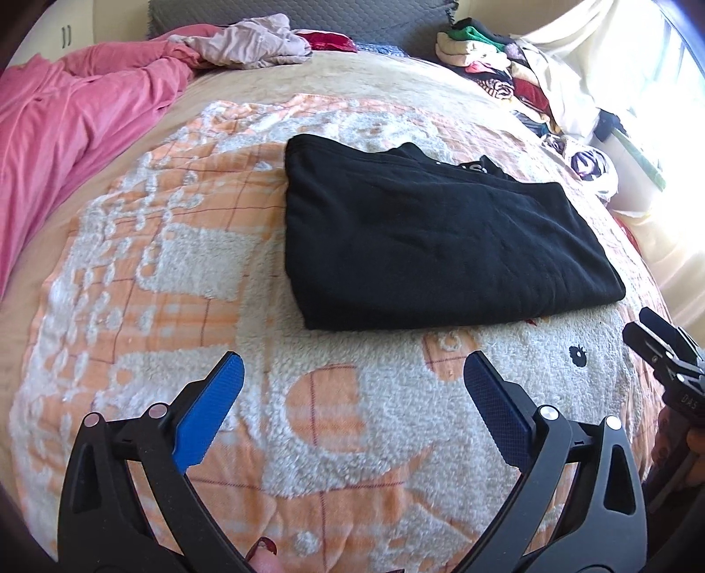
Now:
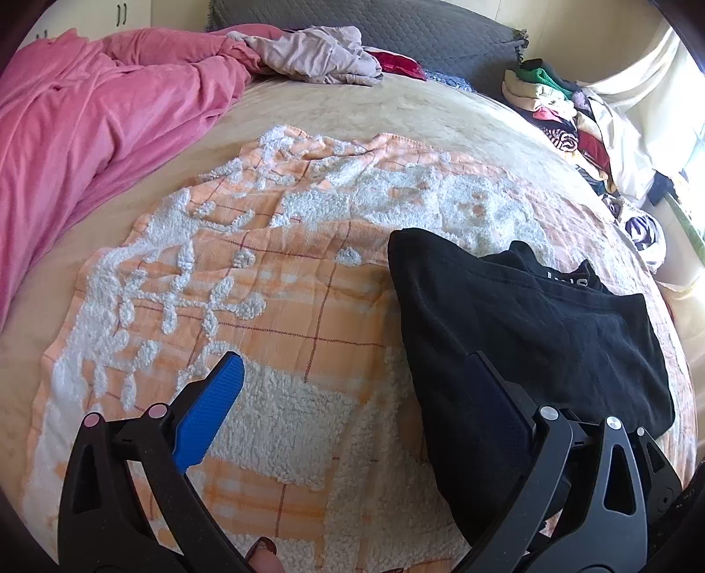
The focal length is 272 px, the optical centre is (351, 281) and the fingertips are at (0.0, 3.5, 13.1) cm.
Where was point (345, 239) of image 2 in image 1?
[258, 155]
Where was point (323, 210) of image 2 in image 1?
[245, 145]
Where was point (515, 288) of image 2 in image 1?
[392, 166]
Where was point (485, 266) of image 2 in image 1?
[362, 154]
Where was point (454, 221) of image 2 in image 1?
[350, 139]
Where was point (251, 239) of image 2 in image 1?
[194, 164]
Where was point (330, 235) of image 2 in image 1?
[247, 153]
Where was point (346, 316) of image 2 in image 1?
[256, 195]
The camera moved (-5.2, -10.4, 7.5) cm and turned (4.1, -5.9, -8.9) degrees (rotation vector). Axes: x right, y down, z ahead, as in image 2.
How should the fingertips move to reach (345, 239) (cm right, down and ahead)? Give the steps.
In image 1: (258, 155)
Lens distortion: too large to triangulate
Depth ≈ 22.6 cm
Right of the camera = (x − centre x) × depth / focal length = (345 − 351) × 22.6 / 272 = -0.5 cm
Down from the camera = (y − centre y) × depth / focal length = (239 − 281) × 22.6 / 272 = -3.5 cm
From the fingertips = (right, down, depth) − fingertips = (-0.5, -3.5, 22.6) − (0.0, 3.5, 13.1) = (-0.5, -7.0, 9.5) cm
Between the fingers? no
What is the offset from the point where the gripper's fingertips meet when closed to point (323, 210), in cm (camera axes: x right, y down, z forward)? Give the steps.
In image 1: (245, 145)
Lens distortion: too large to triangulate
Depth ≈ 25.6 cm
Right of the camera ≈ -2.7 cm
Down from the camera ≈ -6.9 cm
From the fingertips = (right, down, depth) − fingertips = (-2.7, -6.9, 25.6) − (0.0, 3.5, 13.1) = (-2.7, -10.4, 12.5) cm
Between the fingers? no
